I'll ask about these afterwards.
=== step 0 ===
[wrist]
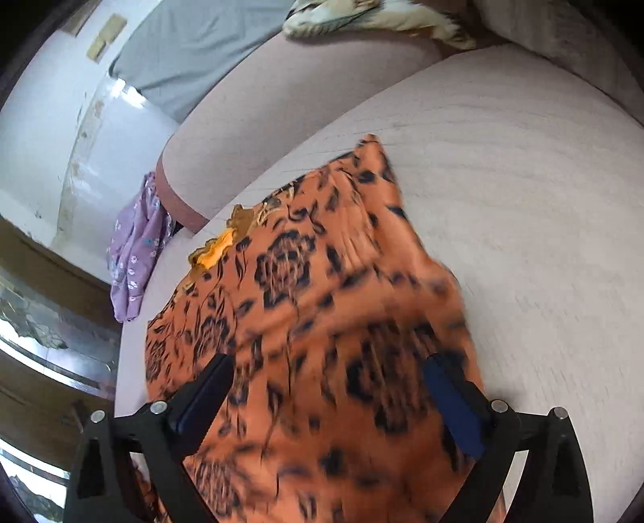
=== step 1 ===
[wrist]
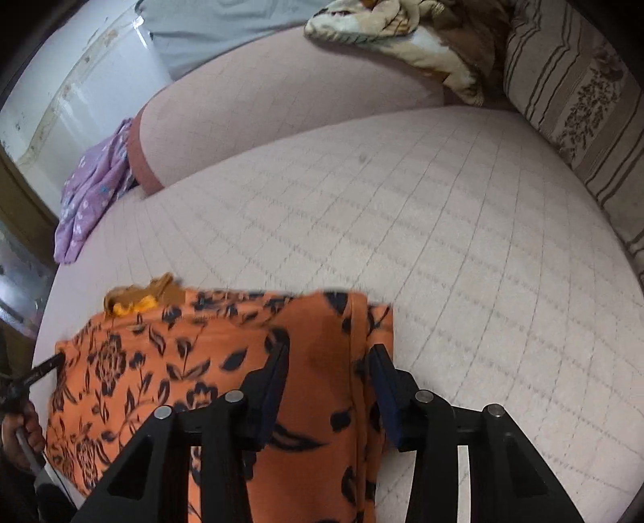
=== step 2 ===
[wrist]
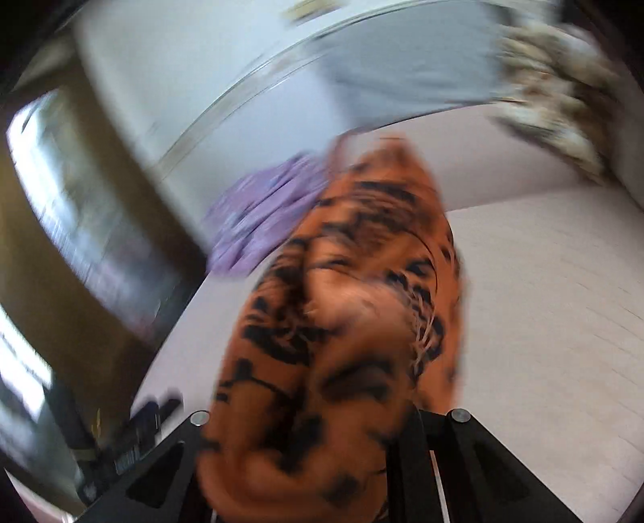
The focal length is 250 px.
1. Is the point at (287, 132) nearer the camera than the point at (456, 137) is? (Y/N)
N
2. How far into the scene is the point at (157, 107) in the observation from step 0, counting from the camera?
about 54.1 cm
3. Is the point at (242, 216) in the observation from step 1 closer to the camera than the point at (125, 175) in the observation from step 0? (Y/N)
Y
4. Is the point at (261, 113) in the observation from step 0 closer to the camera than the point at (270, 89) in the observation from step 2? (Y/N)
Y
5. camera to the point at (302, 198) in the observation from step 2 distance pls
about 68.0 cm
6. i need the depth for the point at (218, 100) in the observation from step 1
about 36.9 cm
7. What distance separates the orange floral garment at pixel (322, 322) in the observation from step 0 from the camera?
about 16.7 cm
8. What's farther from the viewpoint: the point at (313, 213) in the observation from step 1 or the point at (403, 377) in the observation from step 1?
the point at (313, 213) in the observation from step 1
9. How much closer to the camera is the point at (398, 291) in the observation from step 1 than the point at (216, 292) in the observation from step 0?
7.4 cm
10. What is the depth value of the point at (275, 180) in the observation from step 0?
about 33.1 cm
